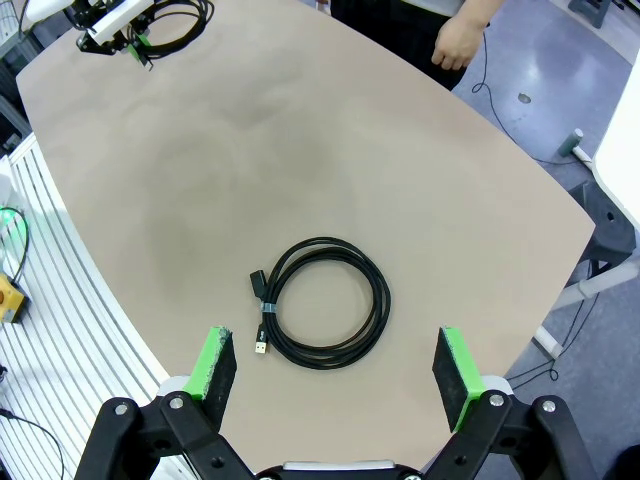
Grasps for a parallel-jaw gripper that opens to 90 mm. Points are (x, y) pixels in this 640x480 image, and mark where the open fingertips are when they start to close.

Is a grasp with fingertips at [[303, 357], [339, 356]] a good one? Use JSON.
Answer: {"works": false, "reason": "too_narrow"}

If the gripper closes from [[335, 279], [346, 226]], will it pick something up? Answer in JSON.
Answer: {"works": true}

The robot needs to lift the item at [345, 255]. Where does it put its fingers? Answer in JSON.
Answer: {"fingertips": [[253, 308], [286, 306]]}

